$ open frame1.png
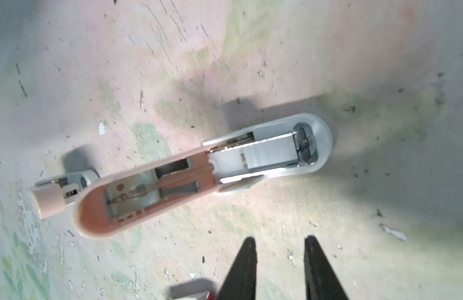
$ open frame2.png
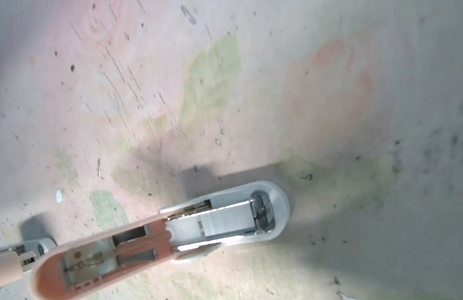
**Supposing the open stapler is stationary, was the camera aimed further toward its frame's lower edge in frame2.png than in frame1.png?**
no

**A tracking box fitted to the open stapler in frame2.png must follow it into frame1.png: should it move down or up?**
up

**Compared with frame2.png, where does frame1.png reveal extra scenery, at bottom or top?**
bottom

